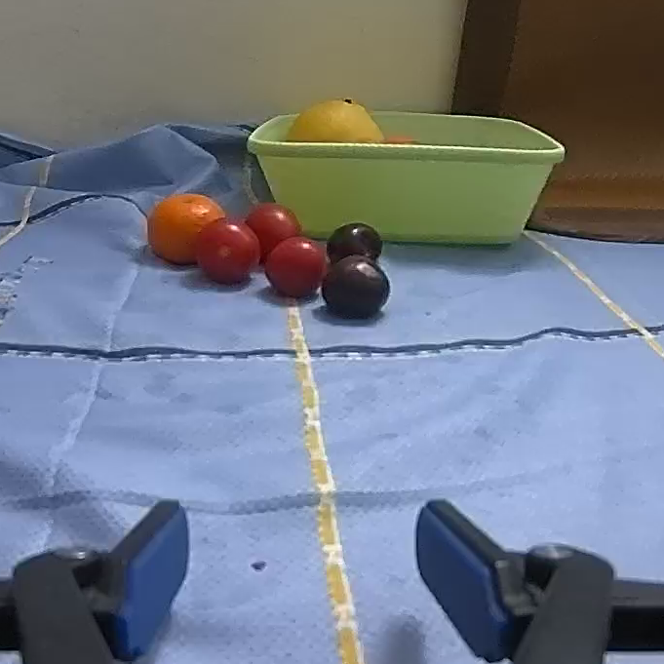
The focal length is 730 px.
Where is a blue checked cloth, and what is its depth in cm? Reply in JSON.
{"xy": [197, 441], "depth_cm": 21.7}
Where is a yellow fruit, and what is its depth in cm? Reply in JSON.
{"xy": [336, 121], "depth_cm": 44.6}
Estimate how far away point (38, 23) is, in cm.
43.7
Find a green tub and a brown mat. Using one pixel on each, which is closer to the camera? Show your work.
Green tub: at (412, 197), depth ≈ 36.6 cm
Brown mat: at (646, 51), depth ≈ 49.6 cm
Depths: 36.6 < 49.6
Closer to the camera: green tub
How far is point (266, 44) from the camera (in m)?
0.48
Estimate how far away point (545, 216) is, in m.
0.45
